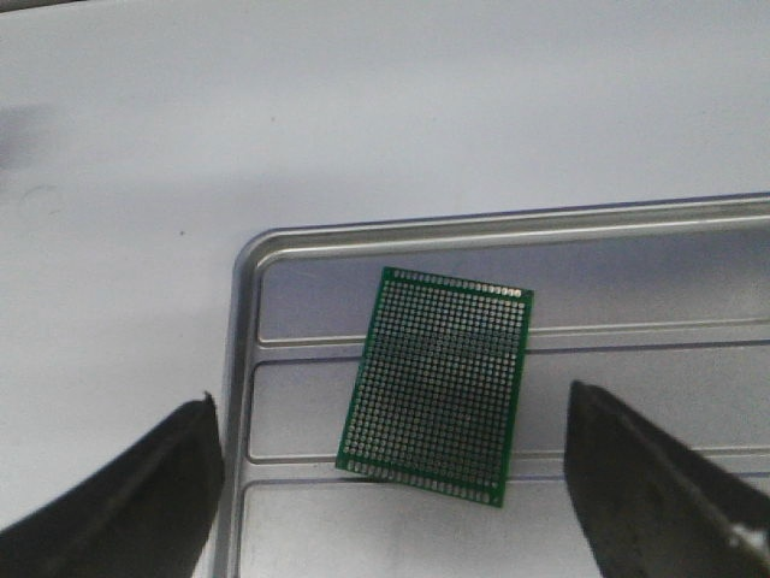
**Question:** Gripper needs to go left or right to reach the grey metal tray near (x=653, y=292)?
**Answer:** right

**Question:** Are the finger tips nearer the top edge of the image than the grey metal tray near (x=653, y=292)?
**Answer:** no

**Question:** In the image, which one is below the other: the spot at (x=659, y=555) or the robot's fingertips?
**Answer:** the spot at (x=659, y=555)

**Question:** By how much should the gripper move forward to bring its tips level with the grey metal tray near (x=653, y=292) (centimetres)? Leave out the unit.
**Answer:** 11.2

